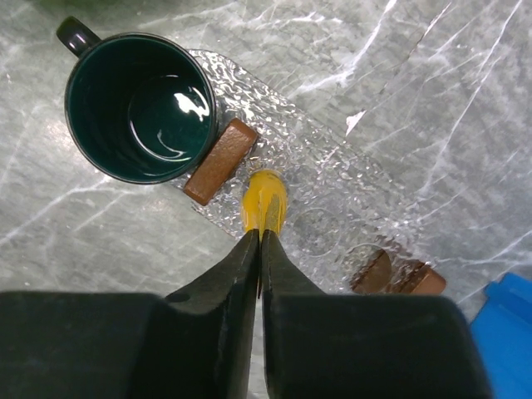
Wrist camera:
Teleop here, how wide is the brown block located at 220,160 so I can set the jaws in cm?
1.9 cm

